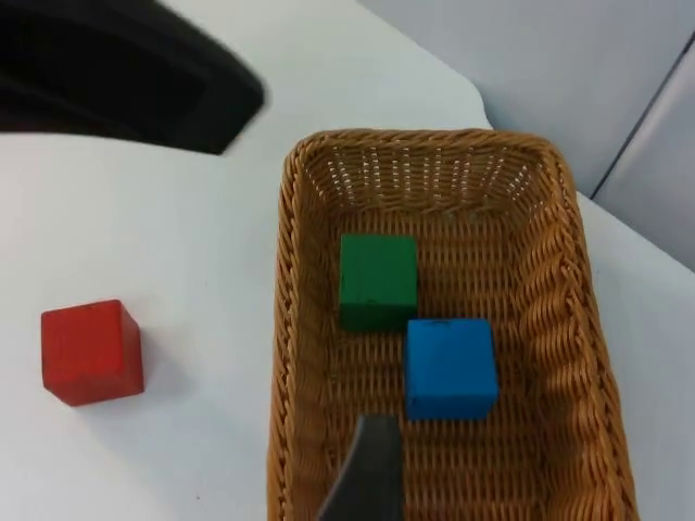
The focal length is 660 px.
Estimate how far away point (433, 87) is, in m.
0.567
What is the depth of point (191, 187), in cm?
51.9
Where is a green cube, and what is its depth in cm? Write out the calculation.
Location: (377, 263)
Opposite edges: (377, 234), (377, 330)
Apparent span = 330 - 234 = 96 px
Real span ~ 6.5 cm
Depth = focal length * real span / apparent span = 660 * 6.5 / 96 = 44.7 cm
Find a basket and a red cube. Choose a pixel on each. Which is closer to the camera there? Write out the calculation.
Basket: at (485, 200), depth ~ 49.3 cm
Red cube: at (90, 341), depth ~ 40.8 cm
Comparison: 40.8 < 49.3
Closer: red cube
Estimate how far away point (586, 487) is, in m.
0.379
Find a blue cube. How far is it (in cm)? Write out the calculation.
Location: (450, 355)
Opposite edges: (451, 319), (451, 418)
Apparent span = 418 - 319 = 99 px
Real span ~ 6.4 cm
Depth = focal length * real span / apparent span = 660 * 6.4 / 99 = 42.7 cm
